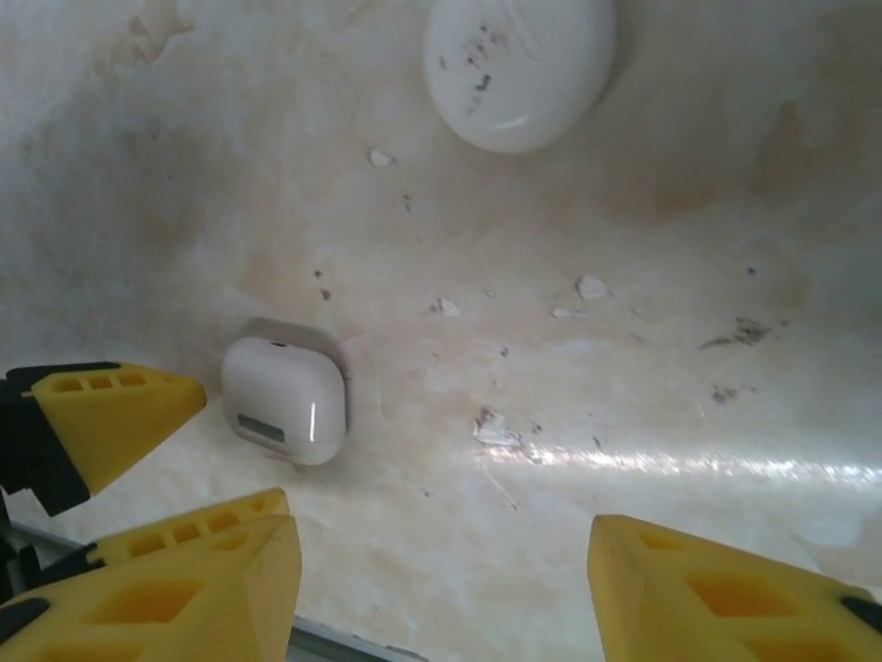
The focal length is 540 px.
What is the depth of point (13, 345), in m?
0.384
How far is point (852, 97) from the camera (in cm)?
11.2
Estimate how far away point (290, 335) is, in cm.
22.2
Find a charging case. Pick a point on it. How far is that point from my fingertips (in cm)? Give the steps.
Where the fingertips would meet: pixel (444, 541), depth ~ 9.3 cm
Charging case: pixel (283, 389), depth ~ 20.0 cm
Forward = object depth - fingertip depth = 20.0 - 9.3 = 10.7 cm
Right of the fingertips ~ -5.9 cm
Down from the fingertips ~ -1.6 cm
Distance = sqrt(forward**2 + right**2 + down**2) = sqrt(10.7**2 + (-5.9)**2 + (-1.6)**2) = 12.3 cm
